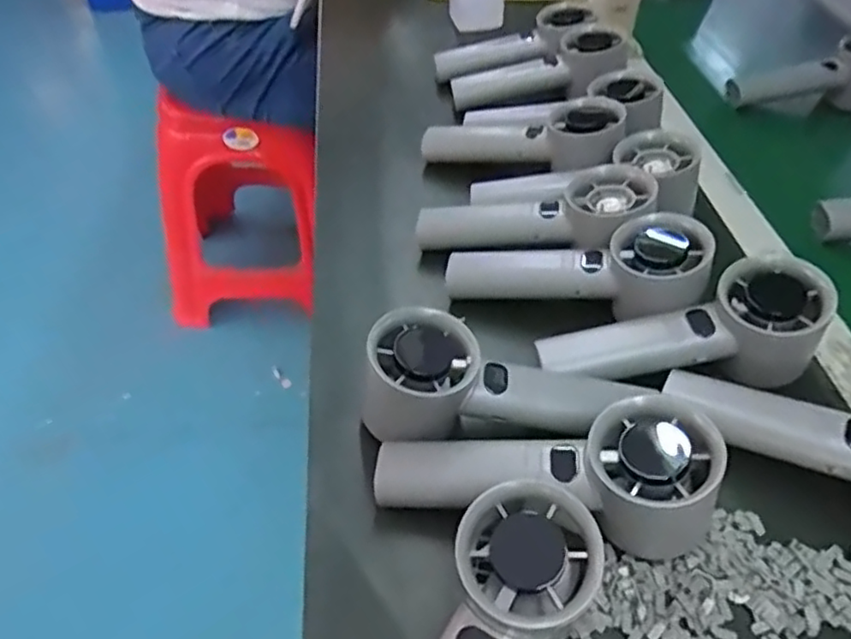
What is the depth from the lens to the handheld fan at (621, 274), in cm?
41.1
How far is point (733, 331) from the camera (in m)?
0.35
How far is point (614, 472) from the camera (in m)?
0.29
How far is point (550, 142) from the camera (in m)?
0.50
